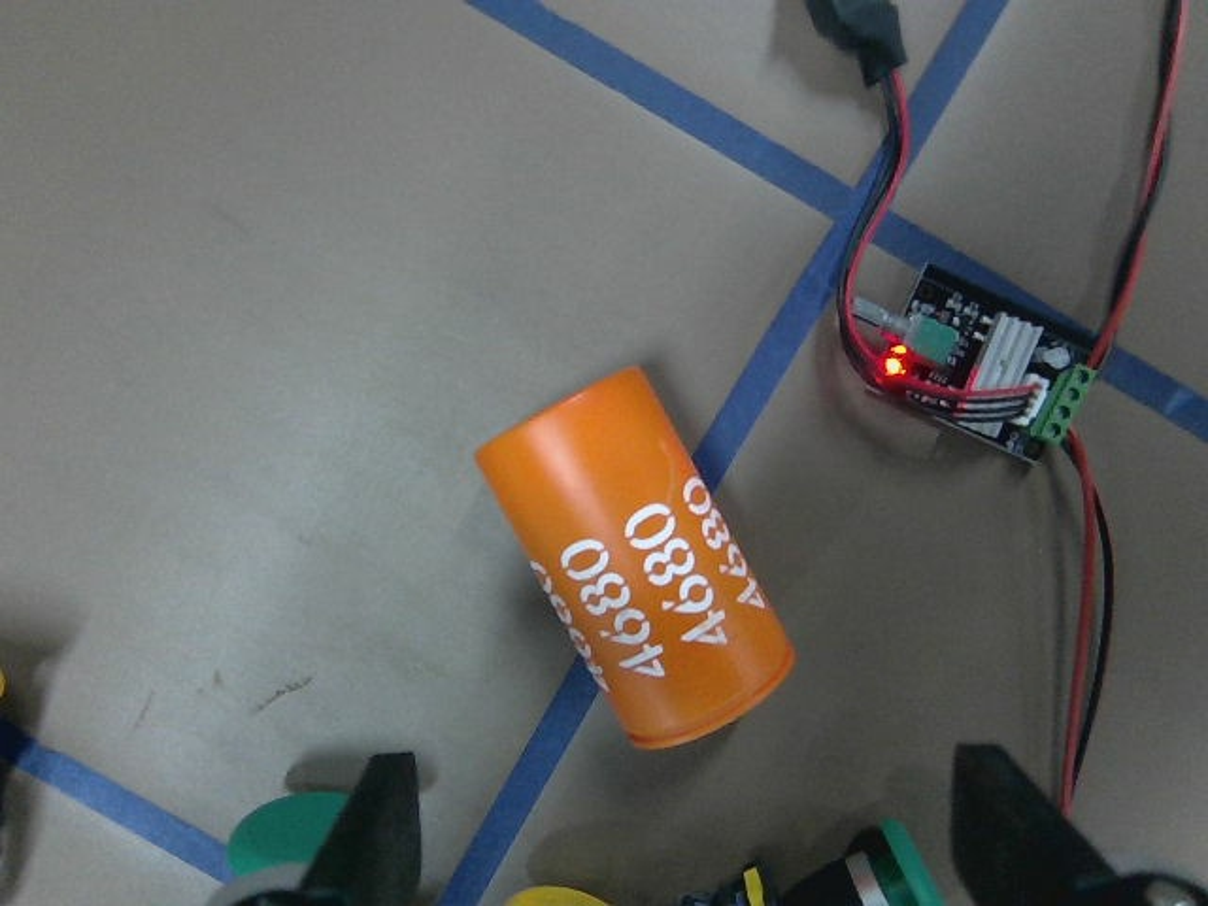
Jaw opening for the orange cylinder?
Roughly 44 mm

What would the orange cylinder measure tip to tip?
Roughly 80 mm

